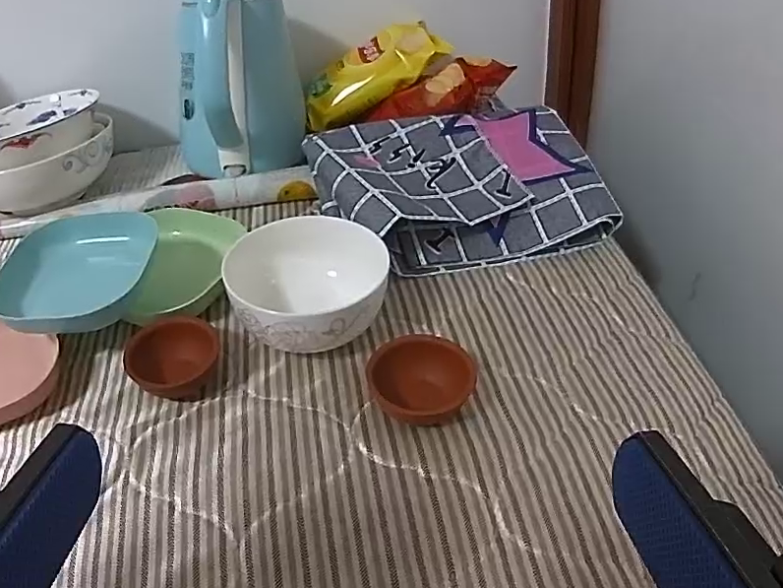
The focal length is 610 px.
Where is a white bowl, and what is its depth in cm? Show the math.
Pixel: (303, 283)
Opposite edges: (232, 309), (388, 257)
Span in the image = √((388 − 232)² + (309 − 257)²) = 164 px
True span ≈ 12.2 cm
Distance = focal length × true span / span in the image = 610 × 12.2 / 164 = 45.4 cm
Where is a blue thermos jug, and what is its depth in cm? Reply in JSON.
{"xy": [243, 100], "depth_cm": 58.5}
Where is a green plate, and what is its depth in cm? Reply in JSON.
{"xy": [177, 283], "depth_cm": 51.7}
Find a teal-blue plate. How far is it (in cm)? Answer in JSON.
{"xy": [68, 278], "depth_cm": 48.0}
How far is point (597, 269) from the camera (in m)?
0.512
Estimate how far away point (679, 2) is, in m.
0.458
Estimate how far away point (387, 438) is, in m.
0.378
